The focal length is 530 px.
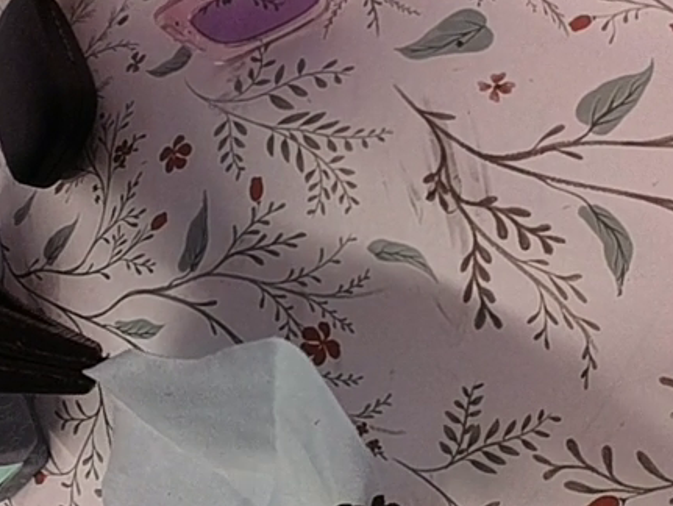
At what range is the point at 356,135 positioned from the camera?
18.2 cm

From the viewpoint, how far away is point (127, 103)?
24.0cm

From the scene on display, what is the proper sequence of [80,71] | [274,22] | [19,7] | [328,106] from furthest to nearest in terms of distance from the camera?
[19,7], [80,71], [274,22], [328,106]

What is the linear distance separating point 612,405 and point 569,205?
0.060 meters

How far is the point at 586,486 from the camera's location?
129mm

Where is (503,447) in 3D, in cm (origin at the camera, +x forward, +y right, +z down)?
(14.2, 4.8, 5.6)

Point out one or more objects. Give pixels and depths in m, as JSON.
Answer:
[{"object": "black oval case", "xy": [39, 85], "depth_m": 0.223}]

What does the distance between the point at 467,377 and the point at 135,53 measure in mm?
219

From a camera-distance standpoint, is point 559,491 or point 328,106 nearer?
point 559,491

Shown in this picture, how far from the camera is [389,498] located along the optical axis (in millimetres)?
153

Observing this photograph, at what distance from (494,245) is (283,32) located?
123mm

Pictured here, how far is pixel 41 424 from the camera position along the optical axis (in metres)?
0.229

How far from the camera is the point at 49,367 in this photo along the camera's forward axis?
12.0 centimetres

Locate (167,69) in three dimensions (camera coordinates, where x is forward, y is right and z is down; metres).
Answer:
(0.232, -0.080, -0.086)

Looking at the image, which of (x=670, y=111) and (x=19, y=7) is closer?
(x=670, y=111)

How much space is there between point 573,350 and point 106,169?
0.213 metres

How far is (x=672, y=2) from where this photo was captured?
141 millimetres

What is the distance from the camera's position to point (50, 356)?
120 millimetres
